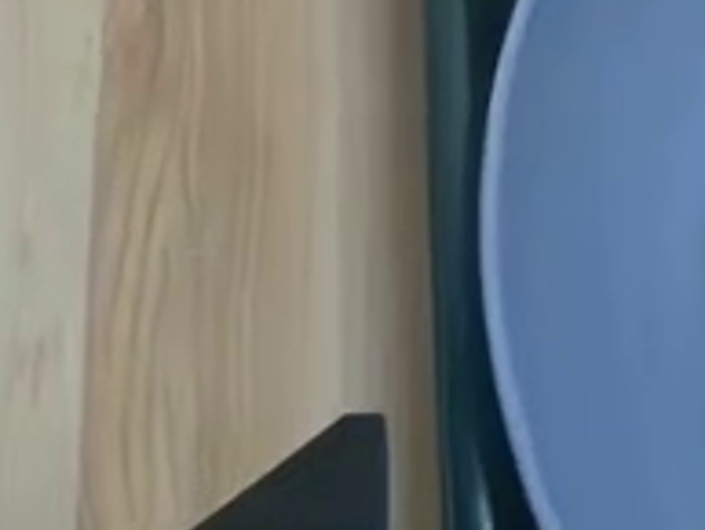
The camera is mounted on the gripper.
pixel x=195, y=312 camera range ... 205 millimetres.
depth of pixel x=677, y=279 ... 200 millimetres.
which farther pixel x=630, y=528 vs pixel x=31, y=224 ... Pixel x=31, y=224.
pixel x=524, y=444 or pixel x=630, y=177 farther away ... Pixel x=630, y=177.
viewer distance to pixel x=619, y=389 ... 189 millimetres.
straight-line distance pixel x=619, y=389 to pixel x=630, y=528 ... 22 millimetres.
